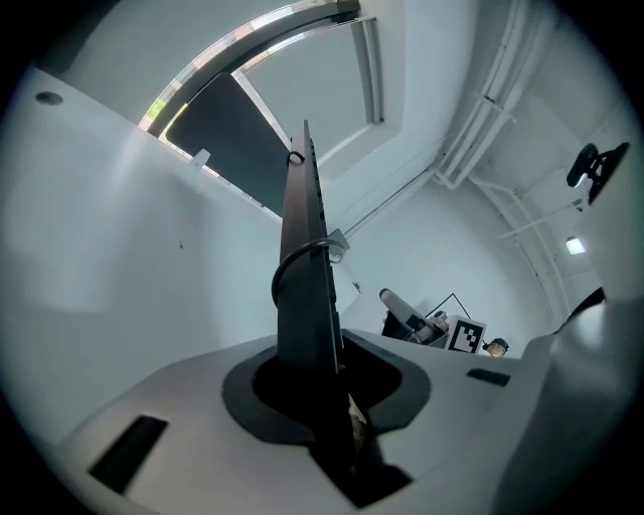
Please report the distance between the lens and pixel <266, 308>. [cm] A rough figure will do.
about 27 cm
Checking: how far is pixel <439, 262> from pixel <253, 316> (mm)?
about 2378 mm
